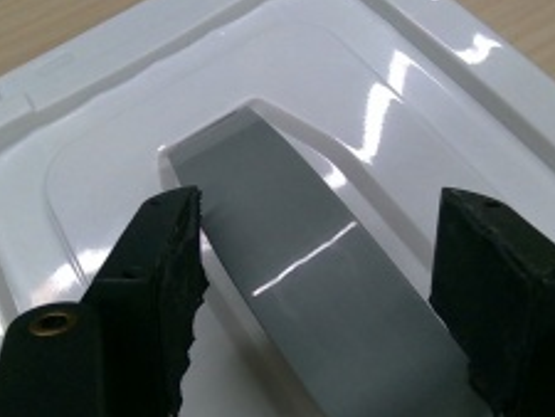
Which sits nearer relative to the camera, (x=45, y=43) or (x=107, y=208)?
(x=107, y=208)

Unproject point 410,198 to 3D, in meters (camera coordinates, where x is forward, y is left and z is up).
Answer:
(0.275, -0.068, 0.005)

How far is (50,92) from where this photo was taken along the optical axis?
30.5 cm

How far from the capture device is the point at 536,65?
0.299 m

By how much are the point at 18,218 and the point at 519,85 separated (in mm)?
282

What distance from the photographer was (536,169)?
27.6cm

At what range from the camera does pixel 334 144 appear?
291 millimetres

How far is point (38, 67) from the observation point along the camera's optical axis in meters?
0.316

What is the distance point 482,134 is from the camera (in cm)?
29.1

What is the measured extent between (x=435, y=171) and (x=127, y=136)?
6.63 inches

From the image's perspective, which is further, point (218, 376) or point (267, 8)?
point (267, 8)

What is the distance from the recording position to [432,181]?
278 millimetres

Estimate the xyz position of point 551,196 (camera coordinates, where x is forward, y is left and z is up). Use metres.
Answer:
(0.270, -0.138, 0.006)

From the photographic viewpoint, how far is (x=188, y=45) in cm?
32.3

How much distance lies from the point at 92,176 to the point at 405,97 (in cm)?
18.0

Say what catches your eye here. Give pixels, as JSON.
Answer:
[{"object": "grey handle", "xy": [307, 267]}]

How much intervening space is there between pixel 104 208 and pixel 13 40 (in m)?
0.154

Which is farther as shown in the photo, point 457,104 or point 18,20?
point 18,20
